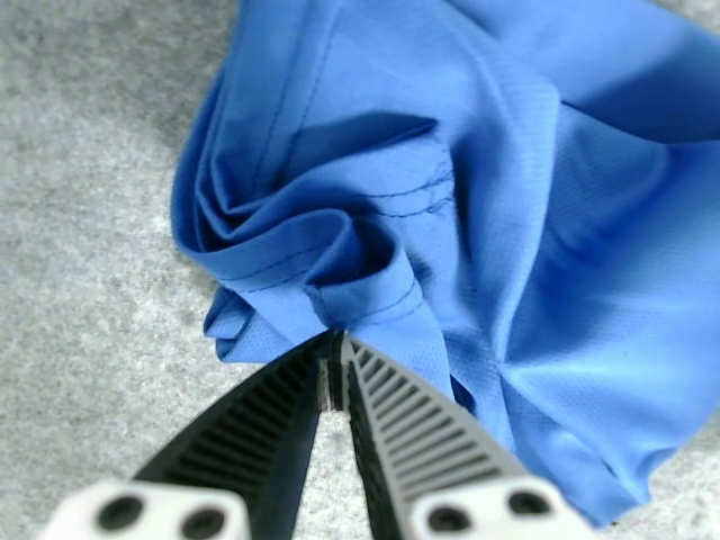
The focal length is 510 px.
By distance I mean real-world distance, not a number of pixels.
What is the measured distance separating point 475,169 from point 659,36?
0.185ft

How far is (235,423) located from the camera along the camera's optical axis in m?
0.09

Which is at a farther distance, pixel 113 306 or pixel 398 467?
pixel 113 306

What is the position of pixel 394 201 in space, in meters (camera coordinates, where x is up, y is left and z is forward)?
(0.018, -0.012, 0.143)

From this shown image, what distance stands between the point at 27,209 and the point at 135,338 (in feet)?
0.18

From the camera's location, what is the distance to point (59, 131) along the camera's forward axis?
152 mm

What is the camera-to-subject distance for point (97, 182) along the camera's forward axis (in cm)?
15.8

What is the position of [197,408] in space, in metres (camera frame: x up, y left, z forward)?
(-0.054, 0.058, 0.194)

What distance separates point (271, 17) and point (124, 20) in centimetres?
4.3

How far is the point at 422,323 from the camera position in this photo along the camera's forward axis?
0.506 feet

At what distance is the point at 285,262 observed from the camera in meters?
0.14

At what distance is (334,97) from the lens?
136mm

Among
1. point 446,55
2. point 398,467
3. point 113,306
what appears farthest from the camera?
point 113,306

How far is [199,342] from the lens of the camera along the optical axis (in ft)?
0.59

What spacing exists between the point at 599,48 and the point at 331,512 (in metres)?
0.20

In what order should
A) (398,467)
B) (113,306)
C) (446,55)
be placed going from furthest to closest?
(113,306) → (446,55) → (398,467)

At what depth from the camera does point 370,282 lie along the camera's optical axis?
0.14m

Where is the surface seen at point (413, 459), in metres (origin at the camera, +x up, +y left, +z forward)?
(-0.031, -0.010, 0.083)

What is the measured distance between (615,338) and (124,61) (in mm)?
161

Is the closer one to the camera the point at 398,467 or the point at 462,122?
the point at 398,467

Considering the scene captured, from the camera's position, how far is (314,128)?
0.460ft

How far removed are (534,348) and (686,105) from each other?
7.9 centimetres

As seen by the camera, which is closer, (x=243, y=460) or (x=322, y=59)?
(x=243, y=460)
